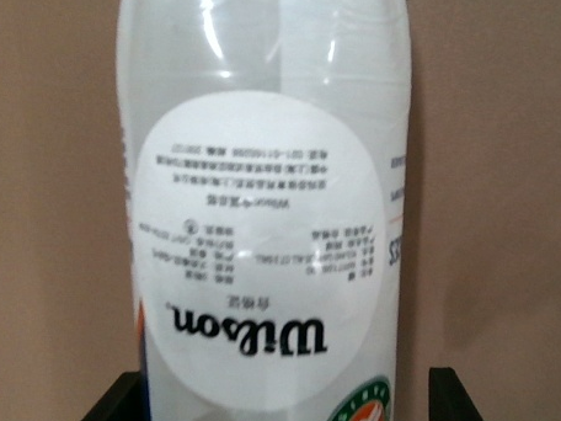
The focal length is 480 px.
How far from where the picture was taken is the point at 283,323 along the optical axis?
0.111 meters

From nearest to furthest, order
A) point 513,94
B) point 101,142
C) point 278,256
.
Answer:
1. point 278,256
2. point 513,94
3. point 101,142

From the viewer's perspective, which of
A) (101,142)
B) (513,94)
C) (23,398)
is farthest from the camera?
(23,398)

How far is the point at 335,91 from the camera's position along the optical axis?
108 mm

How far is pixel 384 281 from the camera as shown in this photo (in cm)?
12.0

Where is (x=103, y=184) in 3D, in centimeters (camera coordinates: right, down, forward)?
(-7.0, -1.1, 19.6)

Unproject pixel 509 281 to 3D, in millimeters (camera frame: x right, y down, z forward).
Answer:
(80, 25, 161)

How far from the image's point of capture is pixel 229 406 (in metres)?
0.116

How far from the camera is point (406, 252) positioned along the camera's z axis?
16.9 cm

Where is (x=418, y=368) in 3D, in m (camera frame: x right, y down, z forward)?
(0.053, 0.060, 0.177)

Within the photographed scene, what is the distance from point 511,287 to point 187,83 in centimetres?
12.7

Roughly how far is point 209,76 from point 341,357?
0.073m

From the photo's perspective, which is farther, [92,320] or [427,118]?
[92,320]

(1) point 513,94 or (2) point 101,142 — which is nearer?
(1) point 513,94

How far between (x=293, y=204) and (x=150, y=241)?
0.118ft

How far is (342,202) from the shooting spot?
0.110 meters

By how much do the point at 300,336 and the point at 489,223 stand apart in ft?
0.278

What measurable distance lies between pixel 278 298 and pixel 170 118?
4.8 centimetres

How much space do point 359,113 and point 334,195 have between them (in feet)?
0.066

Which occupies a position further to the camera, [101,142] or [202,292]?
[101,142]

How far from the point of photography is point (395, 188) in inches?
4.73

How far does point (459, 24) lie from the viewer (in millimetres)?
148

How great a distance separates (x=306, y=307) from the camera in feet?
0.365
